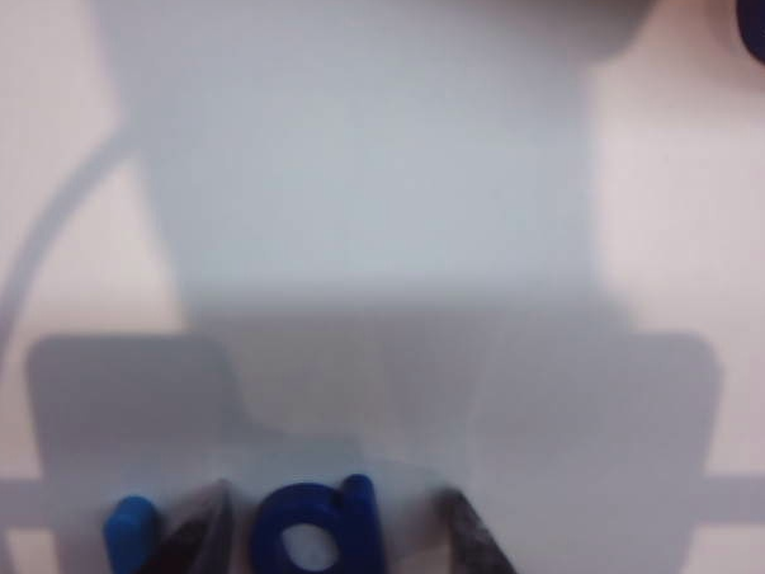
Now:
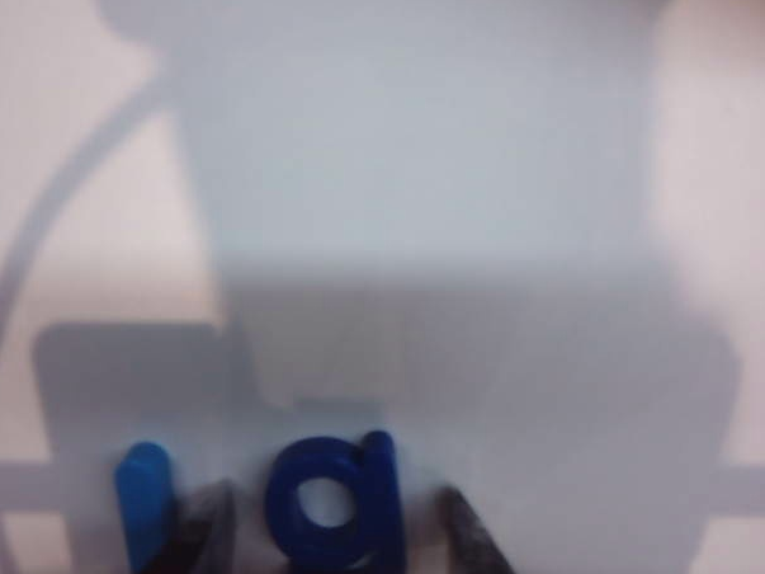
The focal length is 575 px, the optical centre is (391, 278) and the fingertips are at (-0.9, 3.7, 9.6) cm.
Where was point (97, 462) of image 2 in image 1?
[87, 518]
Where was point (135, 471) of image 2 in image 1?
[123, 524]
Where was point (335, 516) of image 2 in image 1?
[318, 560]
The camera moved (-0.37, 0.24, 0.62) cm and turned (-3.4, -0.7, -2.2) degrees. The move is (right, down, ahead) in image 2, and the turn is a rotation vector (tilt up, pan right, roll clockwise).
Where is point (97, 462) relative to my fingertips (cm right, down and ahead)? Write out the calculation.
Match in image 1: (87, 518)
Lens distortion: small
With the camera's turn undone = (87, 518) rotated by (3.4, 0.7, 2.2) degrees = (94, 466)
Parallax in y = 466 - 462 = 4 px, too small to triangulate
Depth by eye ~ 9.7 cm
Right of the camera = (x - centre x) * depth / focal length = (97 - 391) * 9.7 / 575 = -5.0 cm
Down from the camera = (y - centre y) * depth / focal length = (462 - 278) * 9.7 / 575 = 3.1 cm
Offset = (right, down, depth) - fingertips = (-5.0, 3.1, 9.7) - (-0.9, 3.7, 9.6) = (-4.1, -0.6, 0.1) cm
If I closed now, would that point be between the fingertips? maybe
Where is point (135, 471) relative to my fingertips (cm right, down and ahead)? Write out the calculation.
Match in image 1: (123, 524)
Lens distortion: small
With the camera's turn undone = (123, 524) rotated by (3.4, 0.7, 2.2) degrees = (129, 473)
Parallax in x = 129 - 135 = -6 px, too small to triangulate
Depth by eye ~ 9.2 cm
Right of the camera = (x - centre x) * depth / focal length = (135 - 391) * 9.2 / 575 = -4.1 cm
Down from the camera = (y - centre y) * depth / focal length = (471 - 278) * 9.2 / 575 = 3.1 cm
Offset = (right, down, depth) - fingertips = (-4.1, 3.1, 9.2) - (-0.9, 3.7, 9.6) = (-3.2, -0.6, -0.4) cm
If I closed now, would that point be between the fingertips? maybe
